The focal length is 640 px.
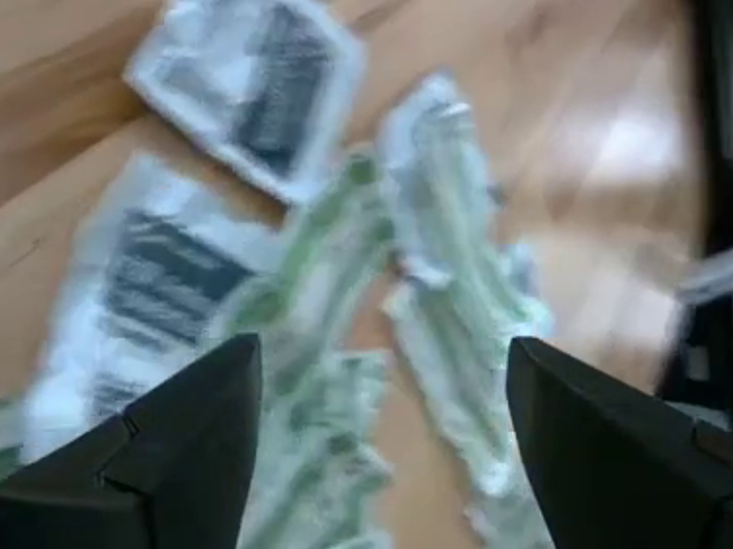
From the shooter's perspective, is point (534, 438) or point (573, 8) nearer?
point (534, 438)

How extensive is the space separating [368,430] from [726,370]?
0.583 m

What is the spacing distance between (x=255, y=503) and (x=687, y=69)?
0.458 m

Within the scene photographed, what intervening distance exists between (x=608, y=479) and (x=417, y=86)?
0.134m

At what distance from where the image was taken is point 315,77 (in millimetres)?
147

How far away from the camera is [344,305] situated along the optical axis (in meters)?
0.161

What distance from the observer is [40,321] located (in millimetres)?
99

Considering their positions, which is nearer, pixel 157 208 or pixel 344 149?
pixel 157 208

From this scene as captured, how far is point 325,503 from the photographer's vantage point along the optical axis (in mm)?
157

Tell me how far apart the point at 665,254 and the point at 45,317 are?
1.384 ft

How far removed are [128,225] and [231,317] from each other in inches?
1.18

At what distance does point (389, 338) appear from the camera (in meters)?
0.179

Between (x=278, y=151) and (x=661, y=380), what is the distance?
390 millimetres

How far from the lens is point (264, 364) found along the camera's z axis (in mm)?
137

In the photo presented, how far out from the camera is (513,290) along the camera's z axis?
23.9cm

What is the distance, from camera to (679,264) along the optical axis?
470mm

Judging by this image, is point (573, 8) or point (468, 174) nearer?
point (468, 174)

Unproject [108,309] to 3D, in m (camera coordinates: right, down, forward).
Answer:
(-0.045, 0.006, 0.107)

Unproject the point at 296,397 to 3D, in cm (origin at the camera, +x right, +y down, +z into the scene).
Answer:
(-1.7, 2.8, 14.7)

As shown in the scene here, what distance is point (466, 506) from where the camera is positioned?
22.2 centimetres

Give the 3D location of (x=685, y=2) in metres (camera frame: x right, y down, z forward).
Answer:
(0.224, -0.192, 0.453)

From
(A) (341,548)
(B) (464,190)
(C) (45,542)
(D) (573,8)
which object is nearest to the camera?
(C) (45,542)

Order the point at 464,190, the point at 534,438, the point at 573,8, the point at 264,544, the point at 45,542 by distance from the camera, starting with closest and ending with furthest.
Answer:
the point at 45,542 → the point at 534,438 → the point at 264,544 → the point at 464,190 → the point at 573,8
